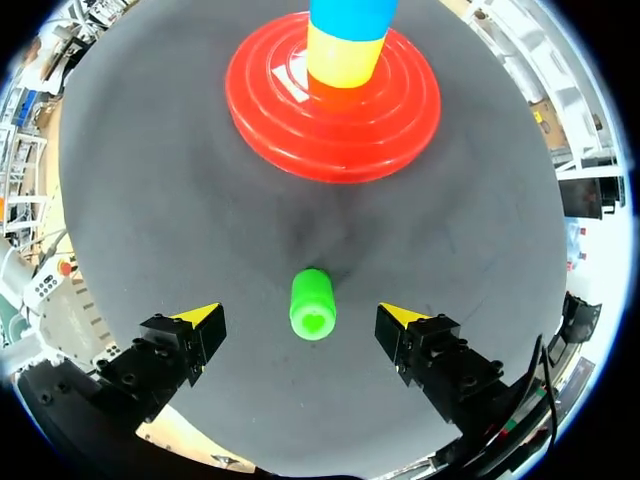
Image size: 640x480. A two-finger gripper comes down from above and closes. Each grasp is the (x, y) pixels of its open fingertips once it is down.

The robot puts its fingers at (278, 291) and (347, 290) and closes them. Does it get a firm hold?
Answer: Yes

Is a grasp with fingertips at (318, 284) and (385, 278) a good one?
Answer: No

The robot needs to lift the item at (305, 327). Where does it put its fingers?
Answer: [[276, 296], [350, 294]]

